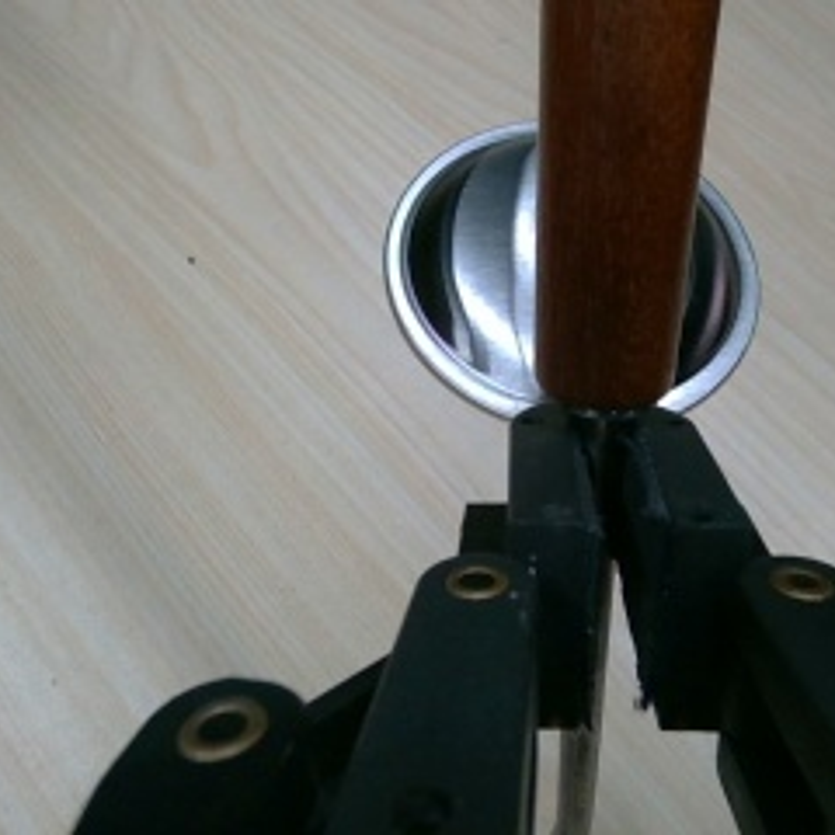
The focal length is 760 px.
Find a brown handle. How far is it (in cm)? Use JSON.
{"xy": [627, 46], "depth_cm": 7.7}
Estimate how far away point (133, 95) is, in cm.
31.5
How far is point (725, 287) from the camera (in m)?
0.30
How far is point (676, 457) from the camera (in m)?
0.09
